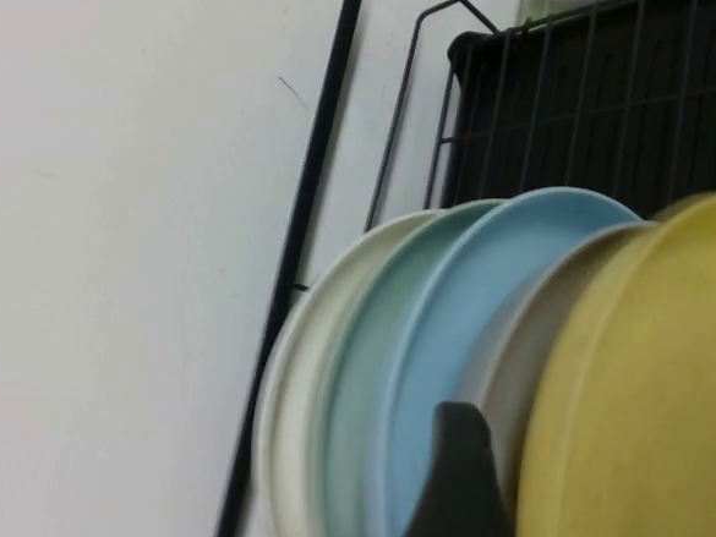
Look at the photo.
- distance from camera to the spot at (253, 7) (centimeters): 43.0
- estimated depth of the spot at (38, 179) (centimeters): 33.7
- more remote of the spot at (192, 434) and the spot at (15, 485): spot at (192, 434)
- Euclidean distance the spot at (103, 195) to the spot at (253, 7) (centimeters): 15.0
- depth of the spot at (74, 36) (centimeters): 35.2
- the spot at (38, 179) → the spot at (82, 47) length (centimeters): 6.9
- the spot at (192, 434) / the spot at (15, 485) distance (centimeters): 9.1
